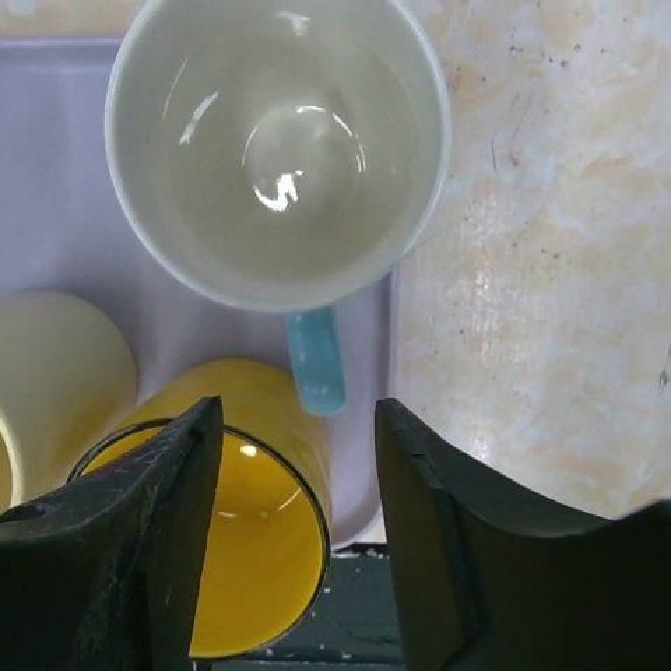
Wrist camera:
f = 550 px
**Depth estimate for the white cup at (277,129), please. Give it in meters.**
approx. 0.224m

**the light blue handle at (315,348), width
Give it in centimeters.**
approx. 1.4cm

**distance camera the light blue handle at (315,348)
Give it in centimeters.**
approx. 14.7cm

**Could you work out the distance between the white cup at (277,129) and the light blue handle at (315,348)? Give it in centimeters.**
approx. 11.8cm

